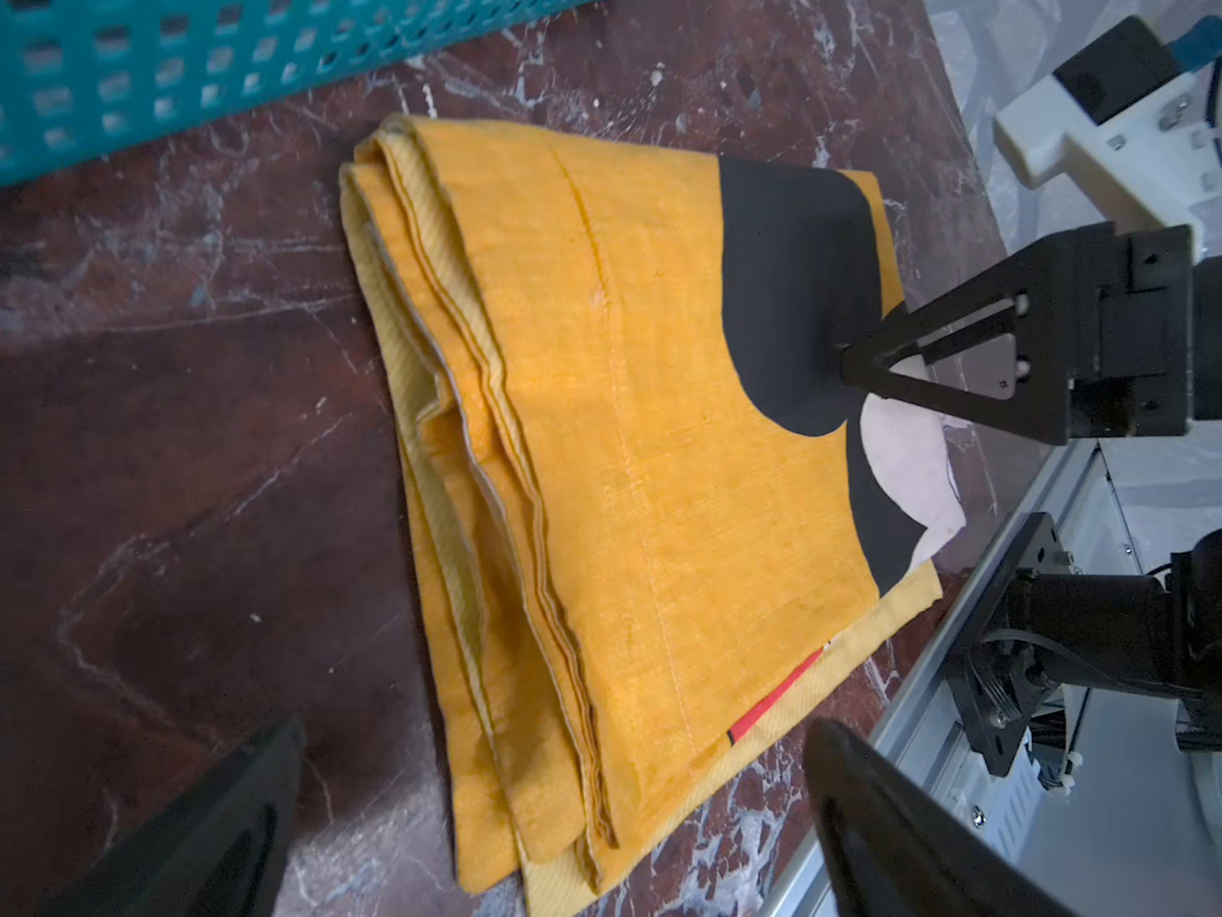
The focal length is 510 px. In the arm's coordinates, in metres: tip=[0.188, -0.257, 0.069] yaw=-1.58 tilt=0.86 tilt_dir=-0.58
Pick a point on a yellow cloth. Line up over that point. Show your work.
Yellow cloth: pixel (639, 562)
Where the gripper would land: (437, 691)
Error right in the picture ≈ 0.059 m
Error up in the picture ≈ 0.034 m
Picture right, in the arm's axes = (cos(yaw), sin(yaw)) = (cos(-1.58), sin(-1.58)) = (-0.009, -1.000)
Picture up, in the arm's axes = (-sin(yaw), cos(yaw)) = (1.000, -0.009)
Move = error right · picture right + error up · picture up = 0.059 · (-0.009, -1.000) + 0.034 · (1.000, -0.009) = (0.033, -0.059) m
Target = tip + move = (0.188, -0.257) + (0.033, -0.059) = (0.221, -0.316) m
Length of the move = √(0.033² + (-0.059)²) = 0.068 m
Lined up before moving (within 0.02 m)? 0.068 ≥ 0.02, so no
